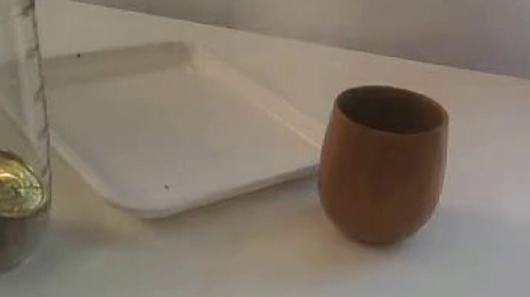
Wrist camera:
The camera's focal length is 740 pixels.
Give me the width of the brown wooden cup, please. I need it in centimetres. A rough figure will do. -> 7 centimeters
Report the depth value at the brown wooden cup. I need it in centimetres. A rough figure will do. -> 40 centimeters
Estimate depth: the white tray. I need it in centimetres. A rough figure will do. -> 53 centimeters
